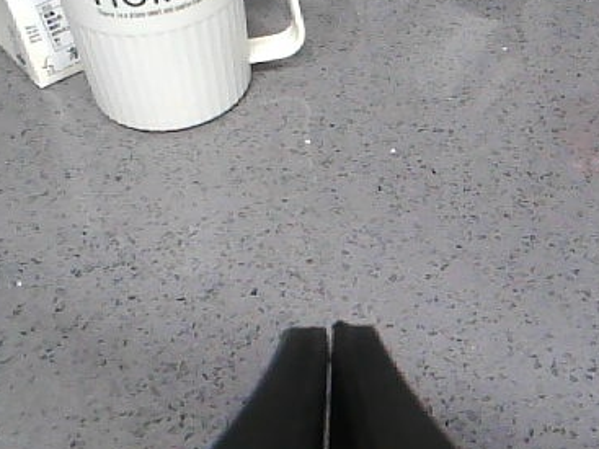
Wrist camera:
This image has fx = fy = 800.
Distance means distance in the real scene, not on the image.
As the crow flies, the spot at column 235, row 115 to the spot at column 554, row 384 is 195 millimeters.
As the crow flies, the spot at column 454, row 48 to the spot at column 250, row 328 is 200 millimeters.
As the crow flies, the spot at column 193, row 142 to the spot at column 188, row 56 is 41 millimeters.
The distance from the camera to the spot at column 193, row 142 comes out to 374 millimeters.
When the spot at column 188, row 56 and the spot at column 554, row 384 are compared by camera distance, the farther is the spot at column 188, row 56.
As for the spot at column 250, row 328 and the spot at column 454, row 48, the farther away is the spot at column 454, row 48.
Looking at the spot at column 235, row 115 and the spot at column 88, row 374, the one further back is the spot at column 235, row 115.
